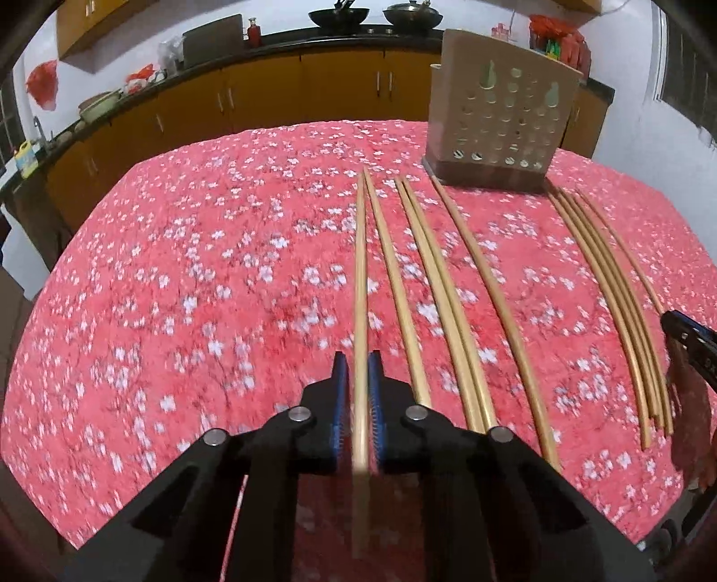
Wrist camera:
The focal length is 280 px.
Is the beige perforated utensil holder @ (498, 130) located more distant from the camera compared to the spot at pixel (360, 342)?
yes

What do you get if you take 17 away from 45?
28

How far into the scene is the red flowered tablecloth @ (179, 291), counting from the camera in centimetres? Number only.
16.0

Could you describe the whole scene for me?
A gripper reaches over a table covered with a pinkish-red floral cloth, where several thin, light-coloured sticks are laid out near a beige holder with holes. Behind the table, a dark counter with brown cabinets curves along a white wall, with two dark pans and other kitchen items on top. Part of another dark device shows at the right edge.

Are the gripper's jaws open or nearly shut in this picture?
Nearly shut, with a narrow gap

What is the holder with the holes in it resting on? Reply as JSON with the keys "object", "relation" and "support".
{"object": "holder with holes", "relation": "on", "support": "table covered with a floral cloth"}

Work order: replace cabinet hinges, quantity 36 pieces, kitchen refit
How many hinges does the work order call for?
36 pieces

